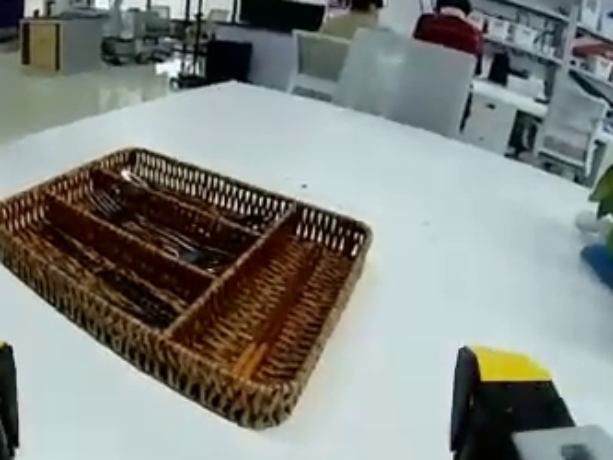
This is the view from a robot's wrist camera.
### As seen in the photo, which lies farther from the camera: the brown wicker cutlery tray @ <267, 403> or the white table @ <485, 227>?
The white table.

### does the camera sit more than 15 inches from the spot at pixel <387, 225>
Yes.

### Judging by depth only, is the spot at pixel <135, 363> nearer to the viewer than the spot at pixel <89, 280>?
Yes.

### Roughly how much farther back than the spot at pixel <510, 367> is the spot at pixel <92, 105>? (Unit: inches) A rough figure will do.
114 inches.

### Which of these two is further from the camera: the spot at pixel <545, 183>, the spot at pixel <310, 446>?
The spot at pixel <545, 183>.

